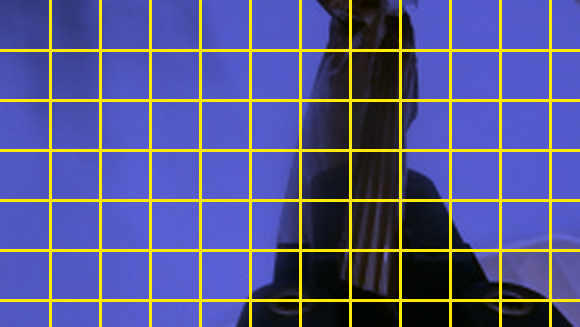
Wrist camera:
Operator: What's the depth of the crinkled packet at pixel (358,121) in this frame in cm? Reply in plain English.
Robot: I'd estimate 10.5 cm.
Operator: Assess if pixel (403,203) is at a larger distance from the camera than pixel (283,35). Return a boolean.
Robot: false
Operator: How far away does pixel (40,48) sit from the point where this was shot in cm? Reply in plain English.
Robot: Pixel (40,48) sits about 41.4 cm away.
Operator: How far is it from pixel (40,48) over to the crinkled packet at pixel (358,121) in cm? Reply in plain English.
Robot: About 37.0 cm, straight-line.
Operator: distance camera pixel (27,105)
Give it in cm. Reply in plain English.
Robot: Pixel (27,105) sits about 38.2 cm away.
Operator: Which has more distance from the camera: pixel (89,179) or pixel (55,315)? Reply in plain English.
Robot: Pixel (89,179) is further away.
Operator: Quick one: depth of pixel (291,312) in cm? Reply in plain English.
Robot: About 7.0 cm.
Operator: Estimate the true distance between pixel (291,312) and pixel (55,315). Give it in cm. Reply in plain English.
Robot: My estimate is 26.7 cm.
